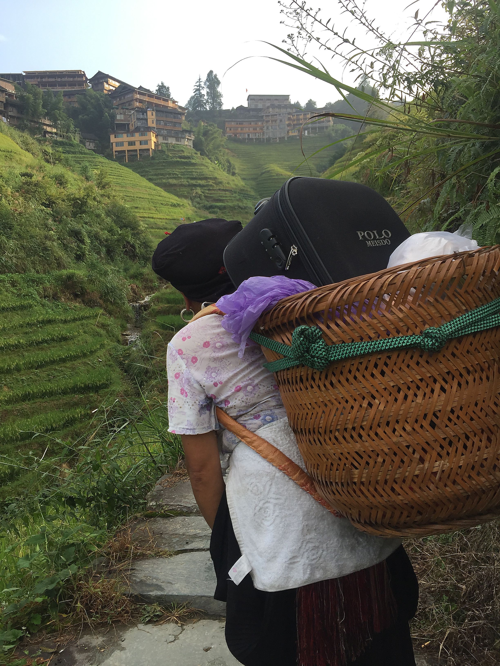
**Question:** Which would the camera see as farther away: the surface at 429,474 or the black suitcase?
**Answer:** I'd go with the black suitcase.

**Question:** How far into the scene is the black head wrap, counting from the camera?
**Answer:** Close to 1.64 meters.

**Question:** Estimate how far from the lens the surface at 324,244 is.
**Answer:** About 1.25 meters.

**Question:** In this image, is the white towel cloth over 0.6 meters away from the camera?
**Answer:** yes

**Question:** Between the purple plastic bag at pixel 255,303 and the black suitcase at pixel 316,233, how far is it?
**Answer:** About 0.22 meters apart.

